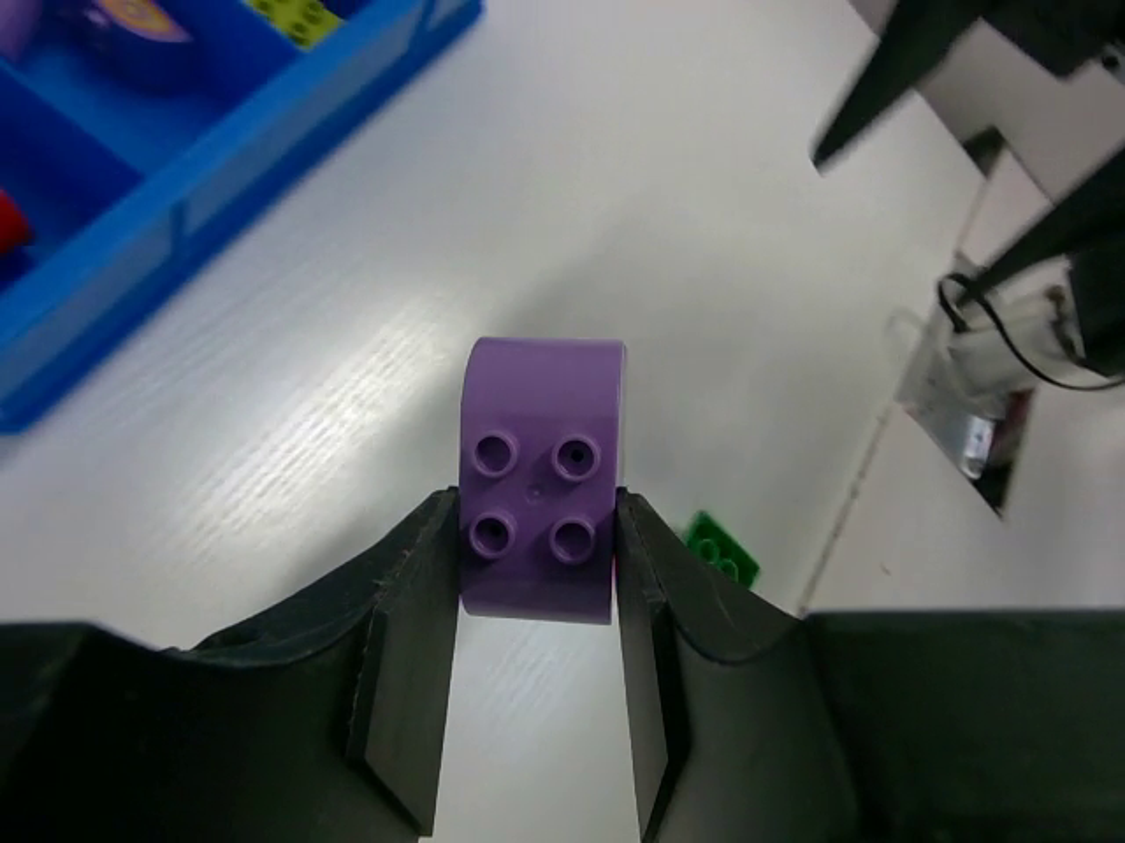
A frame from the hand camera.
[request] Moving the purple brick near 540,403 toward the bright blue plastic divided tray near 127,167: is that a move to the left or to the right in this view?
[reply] left
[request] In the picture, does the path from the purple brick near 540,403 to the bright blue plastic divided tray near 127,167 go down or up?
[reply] up
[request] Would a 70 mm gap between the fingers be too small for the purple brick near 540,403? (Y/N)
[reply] N
